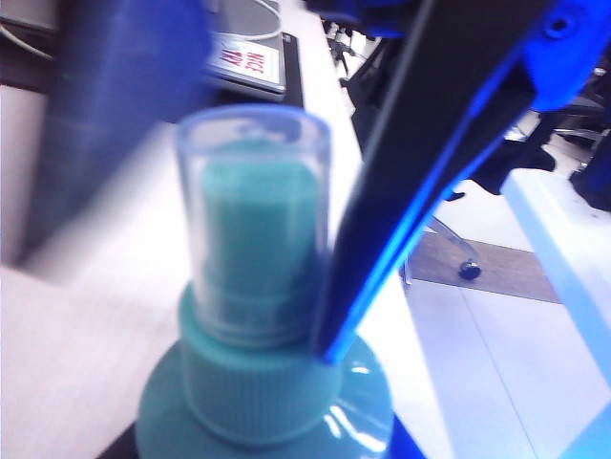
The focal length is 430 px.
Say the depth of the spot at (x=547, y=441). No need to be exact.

Roughly 42 in from the viewpoint.

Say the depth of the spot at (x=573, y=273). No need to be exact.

Roughly 12 in from the viewpoint.

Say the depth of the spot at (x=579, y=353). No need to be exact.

Roughly 53 in from the viewpoint.

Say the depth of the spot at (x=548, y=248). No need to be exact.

Roughly 14 in from the viewpoint.

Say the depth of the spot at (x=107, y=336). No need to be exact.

Roughly 6 in from the viewpoint.

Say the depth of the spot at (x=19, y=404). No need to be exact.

Roughly 5 in from the viewpoint.

